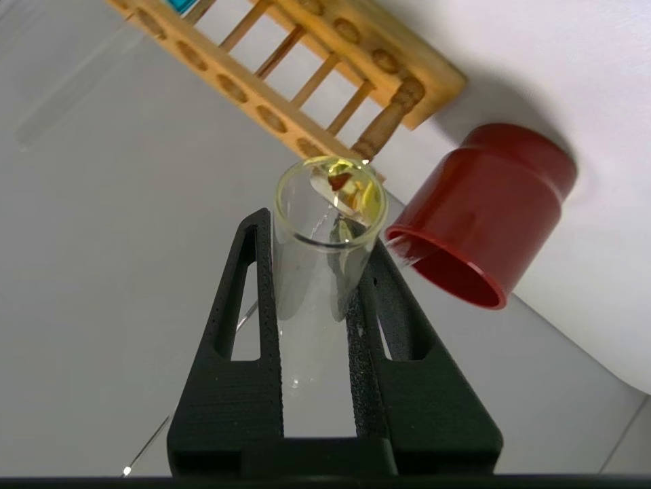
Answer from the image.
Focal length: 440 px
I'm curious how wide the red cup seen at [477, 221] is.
7.3 centimetres.
